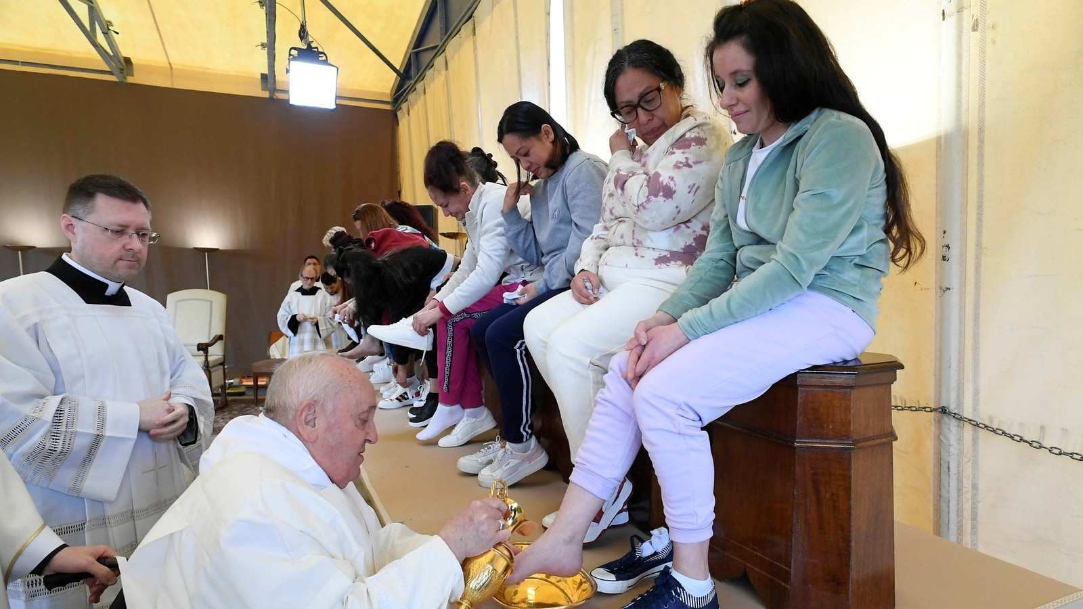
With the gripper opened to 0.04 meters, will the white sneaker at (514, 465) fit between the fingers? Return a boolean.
False

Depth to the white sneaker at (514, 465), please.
~1.88 meters.

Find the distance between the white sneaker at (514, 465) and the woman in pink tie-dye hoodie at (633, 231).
~0.68 meters.

